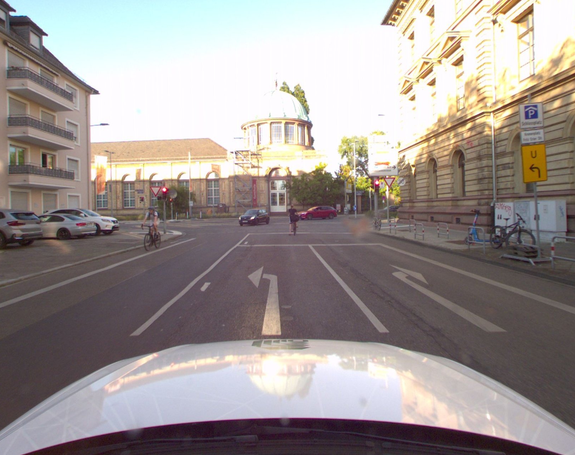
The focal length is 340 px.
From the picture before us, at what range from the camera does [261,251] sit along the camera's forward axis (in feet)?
40.6

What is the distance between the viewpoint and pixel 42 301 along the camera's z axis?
609 centimetres

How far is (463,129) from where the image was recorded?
18.1 metres

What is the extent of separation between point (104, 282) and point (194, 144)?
193ft

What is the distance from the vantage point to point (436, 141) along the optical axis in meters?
21.1

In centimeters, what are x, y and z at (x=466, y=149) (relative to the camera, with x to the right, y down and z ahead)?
(918, -400, 1790)

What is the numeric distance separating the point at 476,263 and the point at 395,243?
5.60 meters

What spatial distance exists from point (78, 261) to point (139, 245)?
4762 mm

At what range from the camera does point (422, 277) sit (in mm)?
7520

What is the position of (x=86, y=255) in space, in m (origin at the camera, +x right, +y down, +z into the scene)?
(-7.24, 0.99, 12.25)

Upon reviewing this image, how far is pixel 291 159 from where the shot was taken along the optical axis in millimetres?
56545

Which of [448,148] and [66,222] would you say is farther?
[448,148]

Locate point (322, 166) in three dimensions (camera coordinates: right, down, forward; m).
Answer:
(5.20, -9.17, 52.09)

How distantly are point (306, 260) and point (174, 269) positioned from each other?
145 inches

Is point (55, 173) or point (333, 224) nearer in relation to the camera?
point (55, 173)

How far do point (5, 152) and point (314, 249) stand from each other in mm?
18229

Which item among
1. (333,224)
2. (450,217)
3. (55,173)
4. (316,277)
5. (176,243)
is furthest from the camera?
(333,224)

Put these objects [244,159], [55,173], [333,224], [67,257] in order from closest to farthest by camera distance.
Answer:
[67,257], [55,173], [333,224], [244,159]

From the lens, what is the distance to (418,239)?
49.1 feet

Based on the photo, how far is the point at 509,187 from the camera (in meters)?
15.4

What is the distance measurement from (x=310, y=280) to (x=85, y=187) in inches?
1004

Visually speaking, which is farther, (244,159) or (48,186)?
(244,159)

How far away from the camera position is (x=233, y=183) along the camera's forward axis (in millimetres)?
56513
